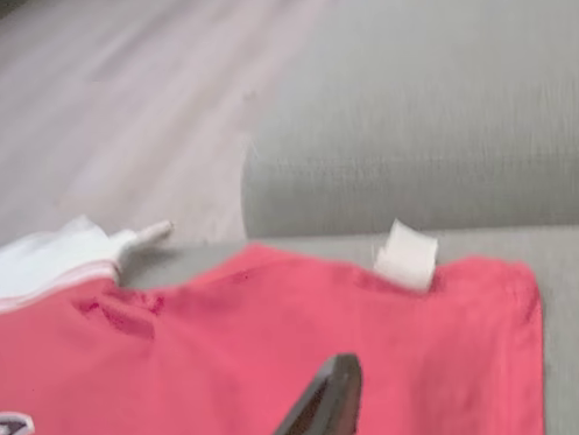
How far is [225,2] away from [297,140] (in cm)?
160.3

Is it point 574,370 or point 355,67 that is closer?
point 574,370

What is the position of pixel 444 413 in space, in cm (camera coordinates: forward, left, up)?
(19.2, -5.2, -6.9)

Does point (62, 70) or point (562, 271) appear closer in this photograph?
point (562, 271)

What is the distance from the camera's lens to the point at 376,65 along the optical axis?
0.505 metres

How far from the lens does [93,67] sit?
1.864 m

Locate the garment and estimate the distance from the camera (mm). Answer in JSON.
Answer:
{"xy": [125, 419], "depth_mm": 249}

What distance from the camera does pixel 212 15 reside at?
1.925 metres

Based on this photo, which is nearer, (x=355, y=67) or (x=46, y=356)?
(x=46, y=356)

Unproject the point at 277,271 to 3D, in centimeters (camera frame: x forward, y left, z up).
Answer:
(26.5, 0.5, -2.4)

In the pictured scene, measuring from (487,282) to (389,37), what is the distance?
0.341 metres

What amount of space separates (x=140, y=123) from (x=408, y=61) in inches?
42.77

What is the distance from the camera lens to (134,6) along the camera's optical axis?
2221 millimetres

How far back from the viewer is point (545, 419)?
0.607 ft

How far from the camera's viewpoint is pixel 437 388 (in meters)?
0.200

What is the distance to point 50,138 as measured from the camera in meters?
1.579

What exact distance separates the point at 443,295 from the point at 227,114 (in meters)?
1.178

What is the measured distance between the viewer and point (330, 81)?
20.42 inches
